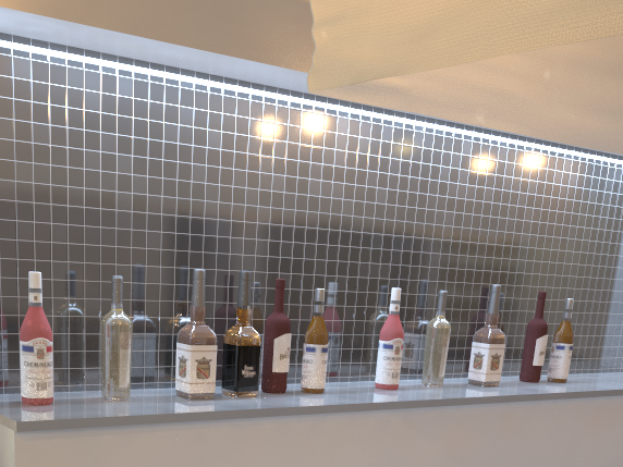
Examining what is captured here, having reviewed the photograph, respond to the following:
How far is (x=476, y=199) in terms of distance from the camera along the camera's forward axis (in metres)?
1.91

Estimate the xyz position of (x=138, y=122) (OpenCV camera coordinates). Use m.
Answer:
(-0.26, -0.15, 1.44)

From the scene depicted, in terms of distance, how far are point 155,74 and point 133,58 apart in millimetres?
41

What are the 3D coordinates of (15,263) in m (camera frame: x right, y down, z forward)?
(-0.42, 0.04, 1.32)

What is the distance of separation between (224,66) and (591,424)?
1007 mm

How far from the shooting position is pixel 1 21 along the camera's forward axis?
4.13 ft

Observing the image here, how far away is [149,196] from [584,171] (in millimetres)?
1056

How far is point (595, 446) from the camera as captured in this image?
1.87 m

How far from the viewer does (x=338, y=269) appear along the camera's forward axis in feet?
5.54

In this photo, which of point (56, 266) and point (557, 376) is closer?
point (56, 266)

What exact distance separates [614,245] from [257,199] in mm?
1001

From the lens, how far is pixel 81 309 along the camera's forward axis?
1.38 metres

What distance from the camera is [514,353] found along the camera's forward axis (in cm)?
201

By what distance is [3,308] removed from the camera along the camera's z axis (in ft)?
4.28

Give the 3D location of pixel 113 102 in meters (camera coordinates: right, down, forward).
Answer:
(-0.29, -0.18, 1.42)

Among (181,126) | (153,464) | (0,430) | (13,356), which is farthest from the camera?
(181,126)

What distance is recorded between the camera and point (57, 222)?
1358 mm

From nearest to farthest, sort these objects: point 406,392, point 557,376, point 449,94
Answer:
point 449,94, point 406,392, point 557,376

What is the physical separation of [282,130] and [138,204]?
29cm

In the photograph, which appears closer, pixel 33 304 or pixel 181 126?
pixel 33 304

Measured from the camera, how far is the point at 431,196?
1.83m

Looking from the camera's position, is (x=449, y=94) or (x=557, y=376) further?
(x=557, y=376)

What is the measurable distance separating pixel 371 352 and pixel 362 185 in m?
0.30
